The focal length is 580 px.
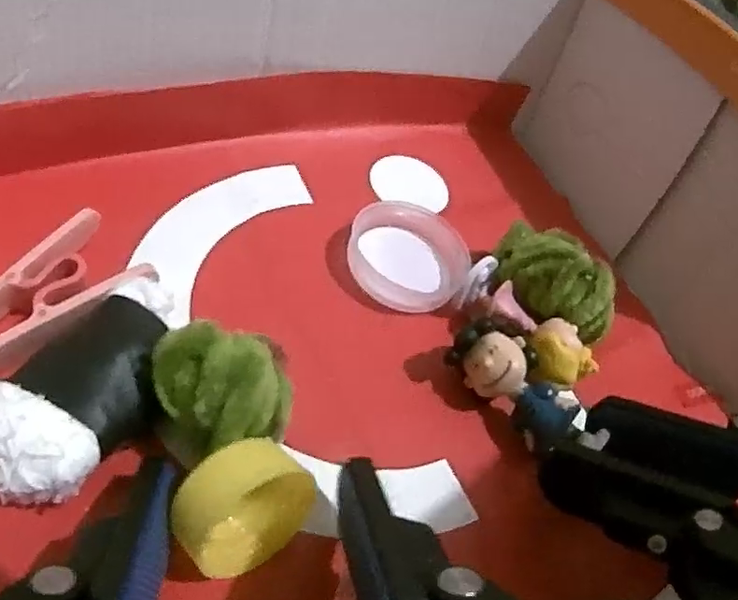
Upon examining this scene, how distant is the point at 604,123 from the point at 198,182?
0.175m

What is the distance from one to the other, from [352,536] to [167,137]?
153 mm

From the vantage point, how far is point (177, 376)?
0.373ft

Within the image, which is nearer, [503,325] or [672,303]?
[503,325]

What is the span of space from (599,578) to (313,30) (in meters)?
0.200

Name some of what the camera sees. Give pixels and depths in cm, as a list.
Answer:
- pink clip (38, 299): 12.8 cm
- black-and-white sushi toy (59, 409): 10.6 cm
- yellow cap (243, 507): 10.0 cm
- green pompom (222, 392): 11.0 cm

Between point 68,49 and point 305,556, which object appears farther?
point 68,49

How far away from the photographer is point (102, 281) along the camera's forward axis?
13.8 centimetres

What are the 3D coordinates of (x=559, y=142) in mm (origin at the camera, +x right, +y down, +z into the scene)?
(93, -74, 257)

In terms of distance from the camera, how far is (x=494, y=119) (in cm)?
26.2

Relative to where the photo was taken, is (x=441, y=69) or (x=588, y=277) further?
(x=441, y=69)

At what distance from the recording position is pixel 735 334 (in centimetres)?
19.1

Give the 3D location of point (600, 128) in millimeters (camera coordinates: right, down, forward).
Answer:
(106, -76, 235)

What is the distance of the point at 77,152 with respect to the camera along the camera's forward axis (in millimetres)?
174

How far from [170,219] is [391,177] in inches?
3.52

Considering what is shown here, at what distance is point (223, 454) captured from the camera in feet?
0.340

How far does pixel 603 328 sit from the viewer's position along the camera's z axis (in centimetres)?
17.8

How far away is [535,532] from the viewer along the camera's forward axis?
14.5 cm
